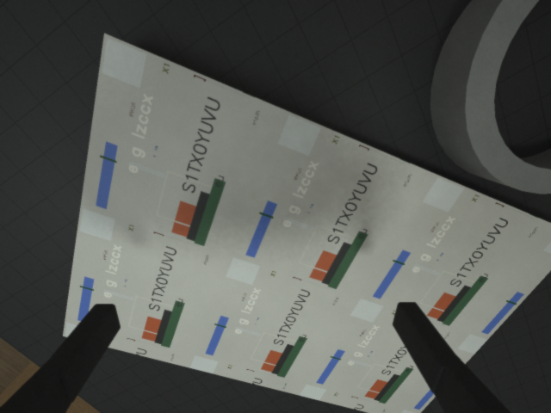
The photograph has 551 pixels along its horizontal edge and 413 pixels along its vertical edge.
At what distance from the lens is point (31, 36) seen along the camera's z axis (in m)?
0.11

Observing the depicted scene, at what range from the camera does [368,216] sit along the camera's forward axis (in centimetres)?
12.9

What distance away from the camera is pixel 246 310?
149 millimetres

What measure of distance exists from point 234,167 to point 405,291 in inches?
4.59

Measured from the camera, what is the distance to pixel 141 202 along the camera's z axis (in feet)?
0.41

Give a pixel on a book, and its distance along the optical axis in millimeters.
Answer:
(281, 242), 133 millimeters

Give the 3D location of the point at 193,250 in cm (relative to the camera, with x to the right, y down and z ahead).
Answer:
(-4.3, 2.3, 13.4)

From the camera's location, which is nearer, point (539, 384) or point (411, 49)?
point (411, 49)

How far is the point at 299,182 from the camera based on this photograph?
0.12 meters

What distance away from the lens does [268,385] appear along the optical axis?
0.564 feet

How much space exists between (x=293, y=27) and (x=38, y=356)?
0.854ft

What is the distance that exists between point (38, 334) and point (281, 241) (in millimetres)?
180

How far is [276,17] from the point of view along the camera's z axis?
11.1cm

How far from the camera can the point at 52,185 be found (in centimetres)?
13.6

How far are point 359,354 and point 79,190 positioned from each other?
0.19 metres

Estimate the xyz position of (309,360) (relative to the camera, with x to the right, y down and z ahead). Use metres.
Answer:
(0.022, 0.098, 0.164)

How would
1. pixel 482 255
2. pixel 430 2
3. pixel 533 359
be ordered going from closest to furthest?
pixel 430 2
pixel 482 255
pixel 533 359

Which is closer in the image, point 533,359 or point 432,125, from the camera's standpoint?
point 432,125
